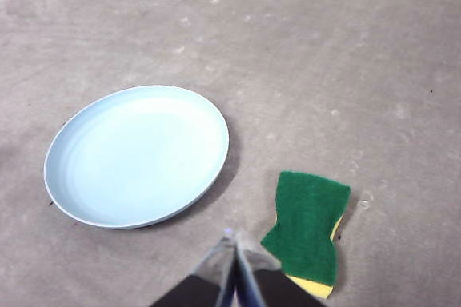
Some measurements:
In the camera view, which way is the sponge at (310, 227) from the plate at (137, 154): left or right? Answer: right
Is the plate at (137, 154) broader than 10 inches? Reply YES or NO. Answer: NO.
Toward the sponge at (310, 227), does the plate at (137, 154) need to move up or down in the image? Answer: down
